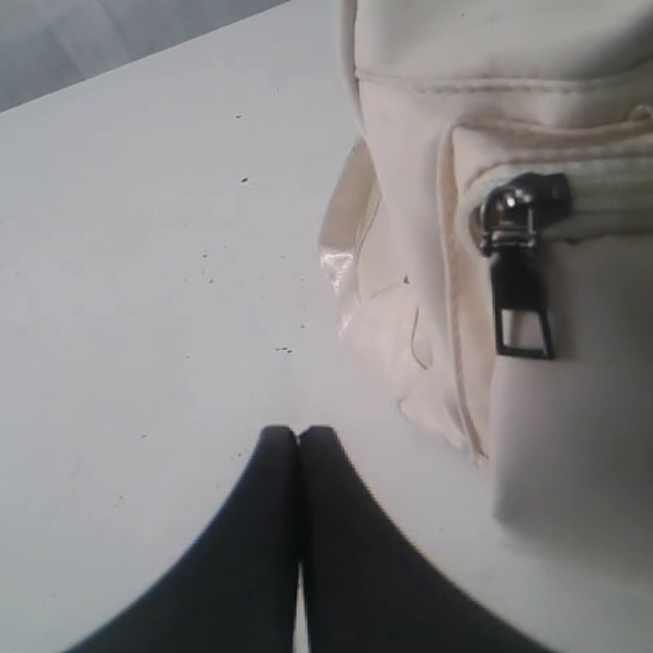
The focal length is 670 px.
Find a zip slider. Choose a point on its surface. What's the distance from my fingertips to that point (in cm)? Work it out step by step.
Where the fingertips would meet: pixel (296, 474), depth ≈ 12.0 cm
Zip slider: pixel (529, 203), depth ≈ 10.1 cm
Forward = object depth − fingertip depth = 10.1 − 12.0 = -1.9 cm
Right of the fingertips ≈ 3.5 cm
Down from the fingertips ≈ -4.6 cm
Straight-line distance = √(forward² + right² + down²) = √((-1.9)² + 3.5² + (-4.6)²) = 6.1 cm
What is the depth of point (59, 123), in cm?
53.9
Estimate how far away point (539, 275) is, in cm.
10.5
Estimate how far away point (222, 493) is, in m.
0.245
